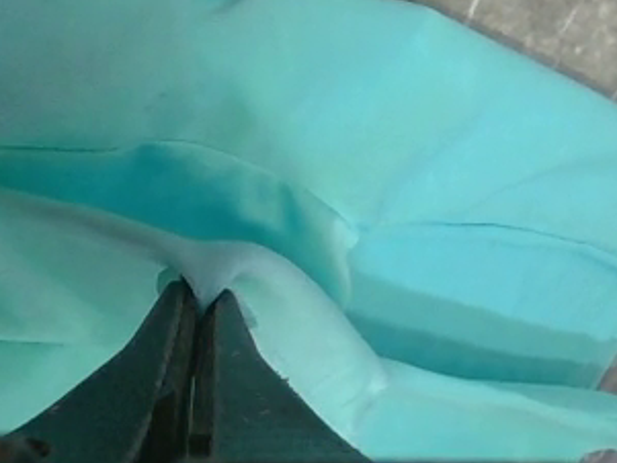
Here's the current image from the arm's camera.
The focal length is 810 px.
How far from the camera would you say pixel (359, 291) is? Tell me briefly.
Answer:
It's about 34.0 centimeters away.
how far is pixel (91, 107) from pixel (162, 390) in real life
Tell me briefly.
Answer:
roughly 11.4 centimeters
What is the depth value of pixel (244, 375)? Tell me briefly.
Answer:
The camera is 9.9 centimeters from pixel (244, 375).
How much larger is the depth of pixel (91, 107) than that of pixel (162, 390)? Tell me briefly.
Answer:
About 9.7 centimeters.
